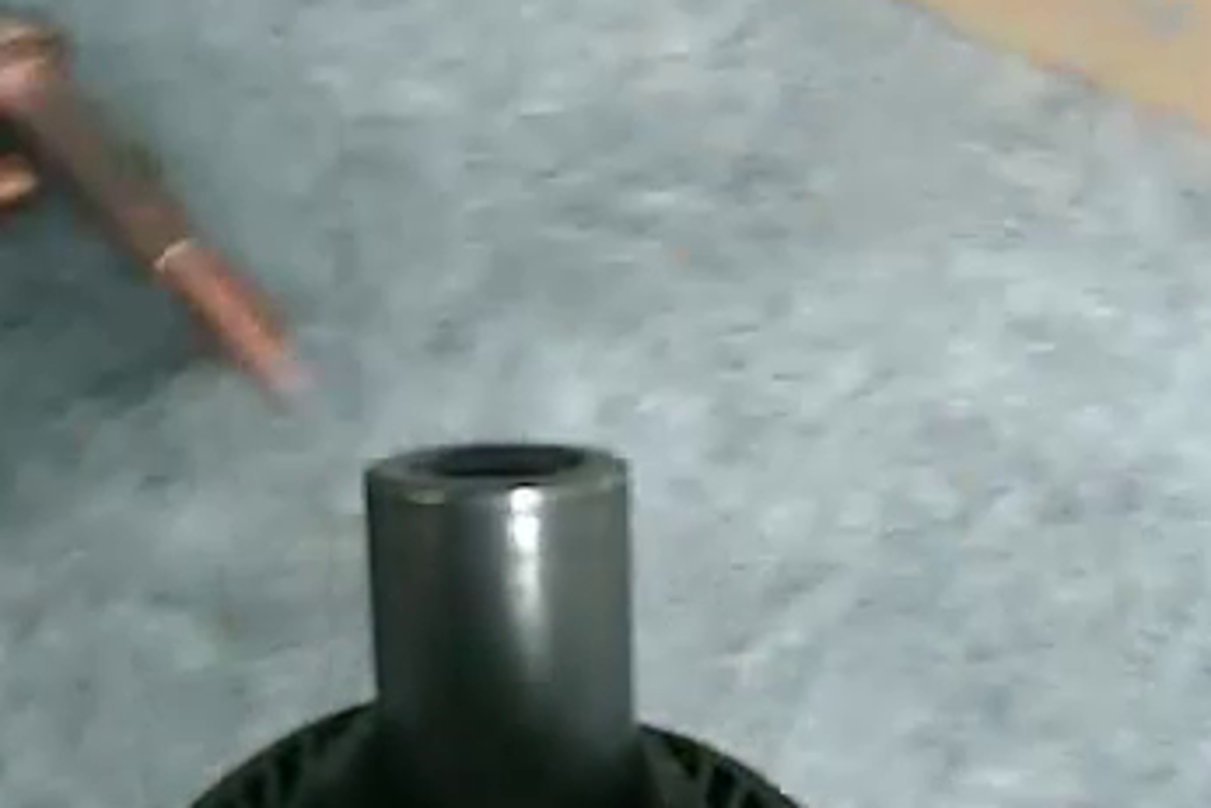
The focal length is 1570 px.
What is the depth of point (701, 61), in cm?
27.5
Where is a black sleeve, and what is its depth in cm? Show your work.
Pixel: (495, 617)
Edge pixels: (376, 715), (631, 715)
Size in pixels = 631 - 376 = 255 px
Actual size ≈ 1.8 cm
Distance = focal length × actual size / size in pixels = 1570 × 1.8 / 255 = 11.1 cm
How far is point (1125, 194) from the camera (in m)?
0.286
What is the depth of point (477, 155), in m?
0.261
